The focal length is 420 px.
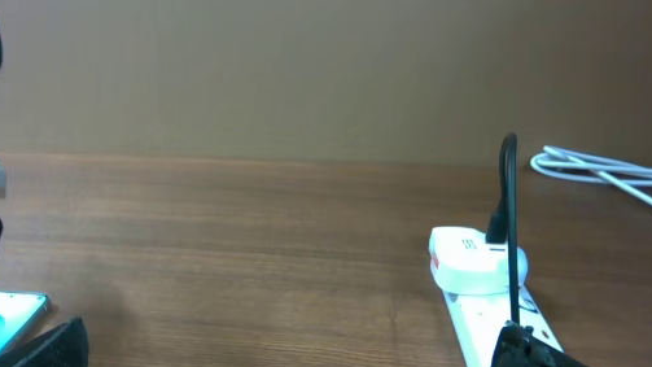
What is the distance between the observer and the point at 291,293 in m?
0.371

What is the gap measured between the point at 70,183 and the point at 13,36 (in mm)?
221

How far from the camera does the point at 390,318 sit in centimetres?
35.1

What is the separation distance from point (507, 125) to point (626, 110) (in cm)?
15.9

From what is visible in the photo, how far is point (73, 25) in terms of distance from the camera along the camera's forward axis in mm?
542

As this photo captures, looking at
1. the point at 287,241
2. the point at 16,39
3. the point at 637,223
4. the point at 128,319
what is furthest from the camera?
the point at 16,39

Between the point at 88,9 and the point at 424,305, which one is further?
the point at 88,9

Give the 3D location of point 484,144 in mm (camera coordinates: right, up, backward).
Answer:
(229, 56, -635)

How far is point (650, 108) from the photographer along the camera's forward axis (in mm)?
615

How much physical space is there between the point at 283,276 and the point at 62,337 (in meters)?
0.316

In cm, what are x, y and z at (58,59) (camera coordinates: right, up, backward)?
(-37.5, 17.5, -56.1)

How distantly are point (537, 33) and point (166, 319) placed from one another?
555 mm

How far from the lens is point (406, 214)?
1.668 ft

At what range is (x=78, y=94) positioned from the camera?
0.584m

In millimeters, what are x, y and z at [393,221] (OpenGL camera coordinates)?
(76, -44, -491)

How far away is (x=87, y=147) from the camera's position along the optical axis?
0.622 m

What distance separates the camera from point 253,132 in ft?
2.024

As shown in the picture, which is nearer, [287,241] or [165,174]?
[287,241]

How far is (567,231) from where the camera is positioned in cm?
49.0

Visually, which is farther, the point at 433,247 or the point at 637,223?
the point at 637,223

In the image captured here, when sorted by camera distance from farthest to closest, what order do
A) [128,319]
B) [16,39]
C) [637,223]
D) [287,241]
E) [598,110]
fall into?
1. [598,110]
2. [16,39]
3. [637,223]
4. [287,241]
5. [128,319]

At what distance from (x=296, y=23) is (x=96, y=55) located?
0.921 ft

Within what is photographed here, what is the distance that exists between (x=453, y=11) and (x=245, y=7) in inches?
10.41
